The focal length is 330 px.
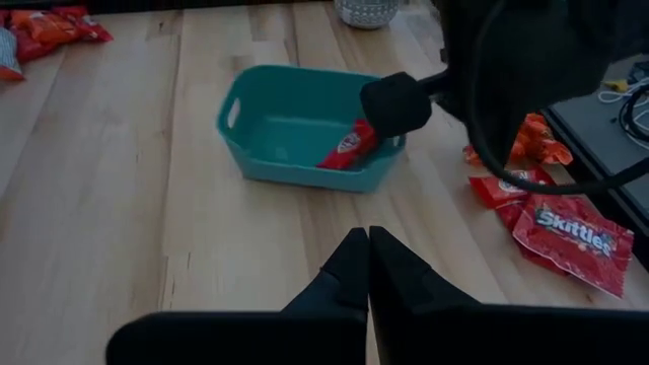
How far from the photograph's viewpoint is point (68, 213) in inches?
10.89

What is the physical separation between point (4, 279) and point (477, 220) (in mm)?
378

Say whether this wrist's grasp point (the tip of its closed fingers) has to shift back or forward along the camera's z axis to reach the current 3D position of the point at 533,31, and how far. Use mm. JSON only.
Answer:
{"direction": "forward", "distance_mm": 62}

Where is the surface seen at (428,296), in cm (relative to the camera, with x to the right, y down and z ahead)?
(1.9, 2.1, 6.1)

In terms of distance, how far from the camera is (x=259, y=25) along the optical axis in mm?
464

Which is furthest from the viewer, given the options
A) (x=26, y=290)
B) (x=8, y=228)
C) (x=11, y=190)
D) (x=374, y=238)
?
(x=11, y=190)

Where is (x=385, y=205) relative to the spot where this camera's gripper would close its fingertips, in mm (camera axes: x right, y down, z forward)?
(41, 0, 187)

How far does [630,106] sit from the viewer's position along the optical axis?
5.402 ft

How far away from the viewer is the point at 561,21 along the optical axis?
16.7 cm

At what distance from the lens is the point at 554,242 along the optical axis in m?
0.261

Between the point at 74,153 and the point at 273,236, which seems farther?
the point at 74,153

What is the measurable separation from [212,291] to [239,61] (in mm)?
290

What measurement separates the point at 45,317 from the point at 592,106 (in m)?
2.224

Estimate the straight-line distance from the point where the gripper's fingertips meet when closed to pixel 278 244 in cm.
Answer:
17.0

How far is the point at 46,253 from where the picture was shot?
255 millimetres

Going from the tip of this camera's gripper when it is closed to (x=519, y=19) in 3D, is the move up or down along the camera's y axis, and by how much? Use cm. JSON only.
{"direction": "up", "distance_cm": 10.7}

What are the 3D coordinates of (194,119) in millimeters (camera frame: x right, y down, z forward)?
(-144, -70, 350)

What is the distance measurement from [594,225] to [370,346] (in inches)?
8.28

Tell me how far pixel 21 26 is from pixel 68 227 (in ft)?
1.008

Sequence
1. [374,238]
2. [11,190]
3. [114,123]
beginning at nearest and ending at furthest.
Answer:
[374,238], [11,190], [114,123]

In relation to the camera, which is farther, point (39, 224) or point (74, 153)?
point (74, 153)

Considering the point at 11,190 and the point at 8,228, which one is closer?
the point at 8,228

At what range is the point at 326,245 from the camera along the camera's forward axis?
270mm

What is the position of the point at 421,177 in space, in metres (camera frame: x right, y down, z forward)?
(0.089, -0.006, 0.316)

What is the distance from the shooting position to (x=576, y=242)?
0.260 m

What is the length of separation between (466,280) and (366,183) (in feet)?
0.364

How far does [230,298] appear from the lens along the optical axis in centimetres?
24.2
